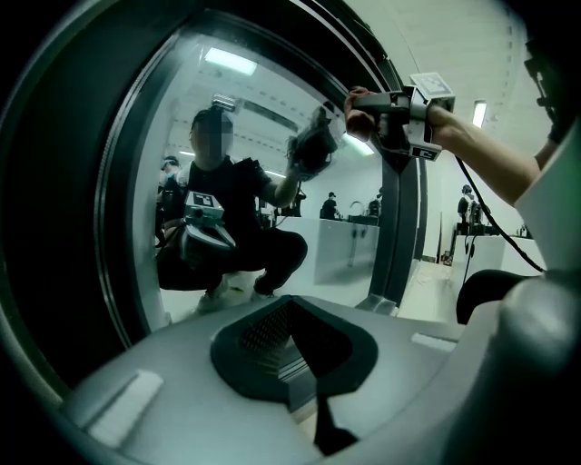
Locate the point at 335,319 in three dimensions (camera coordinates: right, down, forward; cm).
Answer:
(2.5, 5.0, 6.7)

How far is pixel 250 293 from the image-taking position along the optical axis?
2.995 ft

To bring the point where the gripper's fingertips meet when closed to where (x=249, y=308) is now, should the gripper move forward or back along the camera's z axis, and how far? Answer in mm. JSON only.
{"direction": "back", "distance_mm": 29}

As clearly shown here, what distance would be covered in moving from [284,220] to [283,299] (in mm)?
1442

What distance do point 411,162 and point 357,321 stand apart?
0.836 metres

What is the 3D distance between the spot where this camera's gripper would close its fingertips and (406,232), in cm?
73.4

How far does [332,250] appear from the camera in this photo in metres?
1.258

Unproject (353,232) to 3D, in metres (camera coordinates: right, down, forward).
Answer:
(0.694, 0.012, 1.423)

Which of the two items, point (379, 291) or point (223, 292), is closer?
point (379, 291)

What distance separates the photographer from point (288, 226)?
4.826ft

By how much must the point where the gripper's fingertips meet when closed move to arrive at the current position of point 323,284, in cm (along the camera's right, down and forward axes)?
(30.3, 44.9, 110.1)

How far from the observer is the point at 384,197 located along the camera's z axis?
64.5cm

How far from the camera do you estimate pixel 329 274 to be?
1.277 m

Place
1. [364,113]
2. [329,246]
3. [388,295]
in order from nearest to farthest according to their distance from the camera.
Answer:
[364,113]
[388,295]
[329,246]

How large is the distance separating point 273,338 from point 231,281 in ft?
3.606

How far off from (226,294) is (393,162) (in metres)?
1.303

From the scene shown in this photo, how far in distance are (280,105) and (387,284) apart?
3.260 meters

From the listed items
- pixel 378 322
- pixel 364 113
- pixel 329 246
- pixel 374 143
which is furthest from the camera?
pixel 329 246

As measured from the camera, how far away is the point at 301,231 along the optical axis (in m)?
1.282

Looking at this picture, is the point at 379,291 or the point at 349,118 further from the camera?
the point at 379,291

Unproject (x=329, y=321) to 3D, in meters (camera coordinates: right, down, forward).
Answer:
(0.022, 0.051, 0.068)

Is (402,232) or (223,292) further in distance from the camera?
(223,292)

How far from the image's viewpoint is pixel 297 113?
93.43 inches

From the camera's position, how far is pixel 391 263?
623mm

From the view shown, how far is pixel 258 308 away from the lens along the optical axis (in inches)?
3.20

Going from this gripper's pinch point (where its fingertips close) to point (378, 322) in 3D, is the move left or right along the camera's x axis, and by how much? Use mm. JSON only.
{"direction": "right", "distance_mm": 38}

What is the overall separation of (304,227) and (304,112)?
2.696 meters
